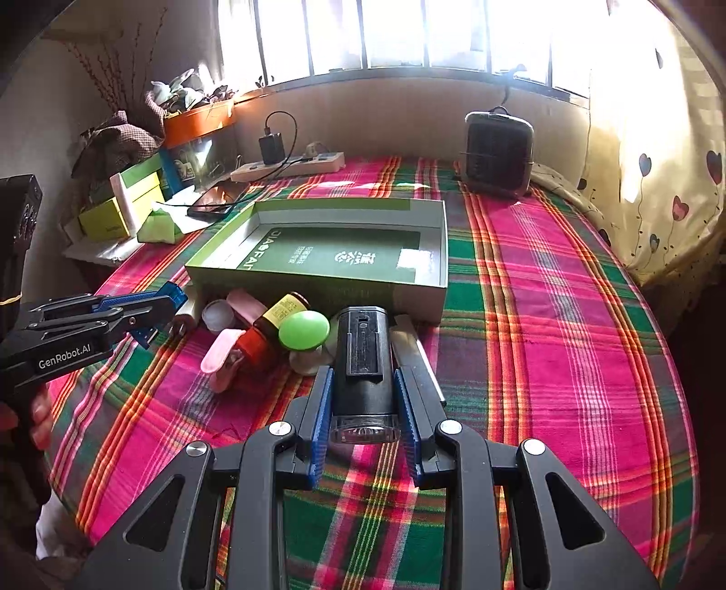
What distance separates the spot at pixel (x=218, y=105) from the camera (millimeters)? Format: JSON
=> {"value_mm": 516}
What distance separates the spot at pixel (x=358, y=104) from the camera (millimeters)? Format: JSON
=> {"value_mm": 534}
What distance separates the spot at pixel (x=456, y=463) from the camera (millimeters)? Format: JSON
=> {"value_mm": 63}
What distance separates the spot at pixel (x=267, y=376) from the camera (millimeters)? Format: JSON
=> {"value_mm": 186}
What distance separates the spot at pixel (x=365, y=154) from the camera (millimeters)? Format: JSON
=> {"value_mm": 611}
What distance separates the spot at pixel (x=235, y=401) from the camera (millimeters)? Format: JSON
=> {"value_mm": 172}
